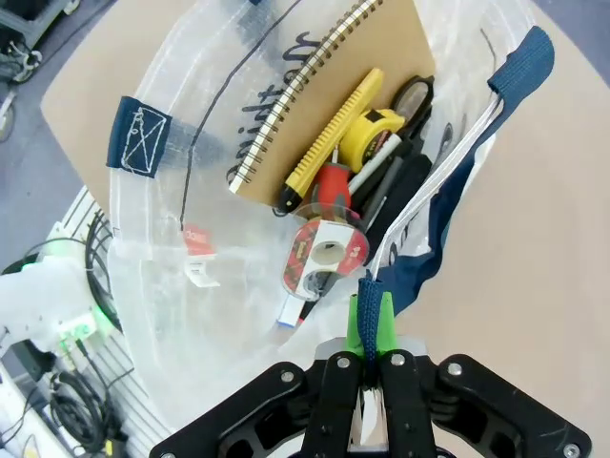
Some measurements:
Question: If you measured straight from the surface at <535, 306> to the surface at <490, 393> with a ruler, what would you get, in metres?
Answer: 0.337

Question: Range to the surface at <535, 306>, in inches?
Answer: 13.2

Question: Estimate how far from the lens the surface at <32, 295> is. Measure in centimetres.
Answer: 41.1

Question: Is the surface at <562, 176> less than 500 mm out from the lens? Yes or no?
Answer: Yes

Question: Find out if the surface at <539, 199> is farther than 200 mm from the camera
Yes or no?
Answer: Yes

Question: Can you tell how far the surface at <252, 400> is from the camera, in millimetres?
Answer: 91

